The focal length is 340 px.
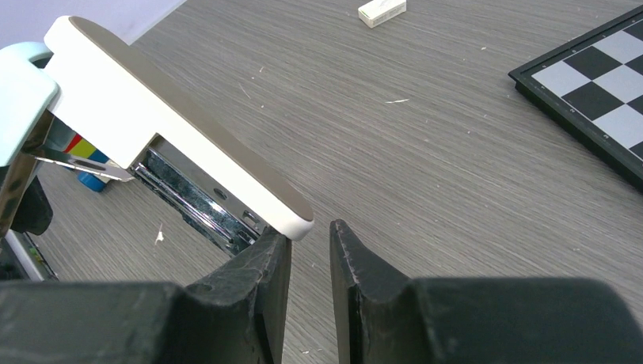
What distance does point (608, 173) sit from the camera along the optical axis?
0.298 metres

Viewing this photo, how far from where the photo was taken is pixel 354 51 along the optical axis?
1.426 ft

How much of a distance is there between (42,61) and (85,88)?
16mm

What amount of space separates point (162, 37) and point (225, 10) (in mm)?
107

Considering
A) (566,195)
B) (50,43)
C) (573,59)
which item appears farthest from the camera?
(573,59)

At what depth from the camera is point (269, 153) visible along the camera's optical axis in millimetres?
377

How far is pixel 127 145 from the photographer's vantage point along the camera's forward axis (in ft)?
0.372

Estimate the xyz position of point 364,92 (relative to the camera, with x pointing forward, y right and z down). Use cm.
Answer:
(39.8, 5.0, -10.4)

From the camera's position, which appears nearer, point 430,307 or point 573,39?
point 430,307

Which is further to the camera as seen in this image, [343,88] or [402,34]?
[402,34]

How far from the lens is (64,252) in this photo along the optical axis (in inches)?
14.22

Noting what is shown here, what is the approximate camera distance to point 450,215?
305 mm

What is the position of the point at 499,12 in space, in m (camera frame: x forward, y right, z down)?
(0.423, 0.219, -0.209)

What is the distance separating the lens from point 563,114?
1.019 feet

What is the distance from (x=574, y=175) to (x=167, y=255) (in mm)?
386

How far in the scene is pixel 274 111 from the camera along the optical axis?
0.408 meters

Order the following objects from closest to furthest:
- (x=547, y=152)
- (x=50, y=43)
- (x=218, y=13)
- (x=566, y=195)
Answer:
(x=50, y=43), (x=566, y=195), (x=547, y=152), (x=218, y=13)

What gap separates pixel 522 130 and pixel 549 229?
0.103 meters

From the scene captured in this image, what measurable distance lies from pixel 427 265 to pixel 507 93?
0.207 metres

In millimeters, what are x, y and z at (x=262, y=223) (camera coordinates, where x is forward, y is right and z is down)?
(129, -22, 16)

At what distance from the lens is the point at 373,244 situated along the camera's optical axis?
30.5cm

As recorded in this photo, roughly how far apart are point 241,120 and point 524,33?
13.61 inches

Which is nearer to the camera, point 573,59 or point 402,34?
point 573,59
